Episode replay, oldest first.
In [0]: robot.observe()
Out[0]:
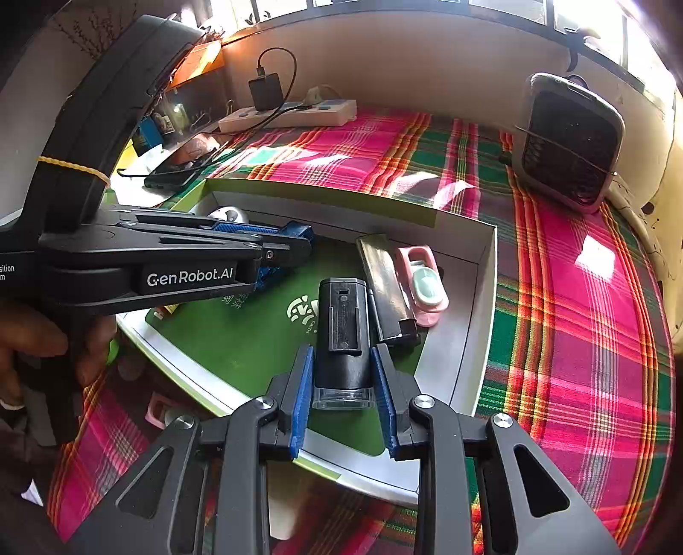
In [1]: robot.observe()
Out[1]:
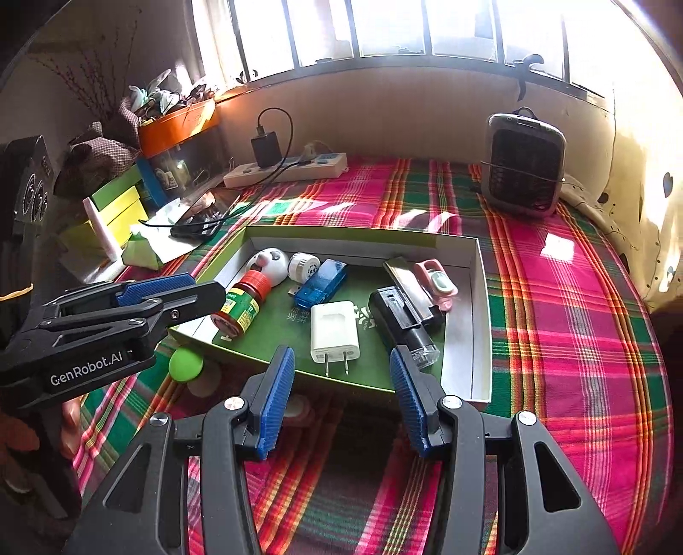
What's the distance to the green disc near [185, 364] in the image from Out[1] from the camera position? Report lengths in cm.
16.1
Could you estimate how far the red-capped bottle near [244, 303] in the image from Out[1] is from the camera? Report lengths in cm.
20.0
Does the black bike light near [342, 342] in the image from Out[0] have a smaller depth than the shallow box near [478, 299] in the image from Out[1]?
yes
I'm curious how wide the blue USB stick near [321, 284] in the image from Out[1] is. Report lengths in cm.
2.6
